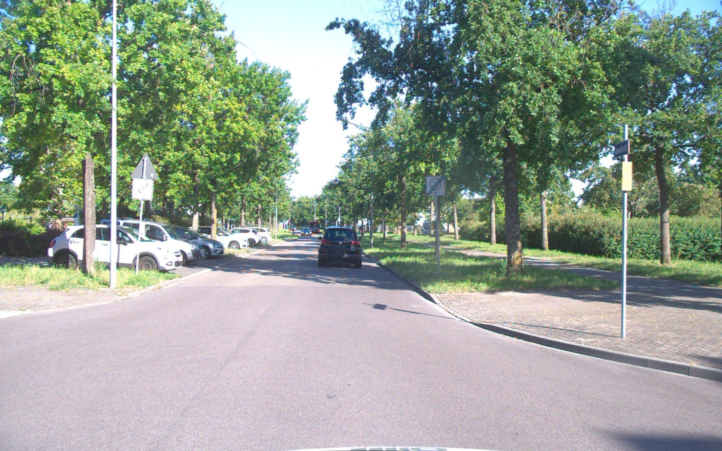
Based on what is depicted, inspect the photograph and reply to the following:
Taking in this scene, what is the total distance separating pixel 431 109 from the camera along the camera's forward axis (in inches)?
703

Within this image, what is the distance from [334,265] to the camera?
88.2ft

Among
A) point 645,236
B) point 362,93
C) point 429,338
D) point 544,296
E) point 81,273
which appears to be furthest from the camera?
point 645,236

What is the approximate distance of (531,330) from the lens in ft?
31.5

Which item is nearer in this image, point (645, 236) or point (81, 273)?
point (81, 273)

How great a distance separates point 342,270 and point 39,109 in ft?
39.5

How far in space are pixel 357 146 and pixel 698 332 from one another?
98.6 feet

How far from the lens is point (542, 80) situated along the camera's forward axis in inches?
528

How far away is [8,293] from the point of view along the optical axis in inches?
560

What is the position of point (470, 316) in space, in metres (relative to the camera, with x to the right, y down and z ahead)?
(2.00, 1.73, 11.70)

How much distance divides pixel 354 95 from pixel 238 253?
66.9 ft

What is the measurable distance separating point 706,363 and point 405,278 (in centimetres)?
1288

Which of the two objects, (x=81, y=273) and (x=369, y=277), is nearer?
(x=81, y=273)

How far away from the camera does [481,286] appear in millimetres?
15184

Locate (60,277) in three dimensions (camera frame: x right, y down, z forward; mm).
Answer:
(-8386, 1467, 16629)

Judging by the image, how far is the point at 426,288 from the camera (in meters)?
16.0

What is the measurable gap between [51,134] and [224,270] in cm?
907

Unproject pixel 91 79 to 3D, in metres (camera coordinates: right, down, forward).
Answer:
(-6.27, -3.09, 13.83)

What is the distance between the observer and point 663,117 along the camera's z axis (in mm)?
20957

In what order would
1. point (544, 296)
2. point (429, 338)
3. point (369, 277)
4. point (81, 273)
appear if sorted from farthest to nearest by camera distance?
point (369, 277) → point (81, 273) → point (544, 296) → point (429, 338)

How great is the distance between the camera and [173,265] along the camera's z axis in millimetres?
20023

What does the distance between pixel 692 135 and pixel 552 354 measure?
1884 centimetres

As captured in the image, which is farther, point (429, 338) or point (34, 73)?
point (34, 73)
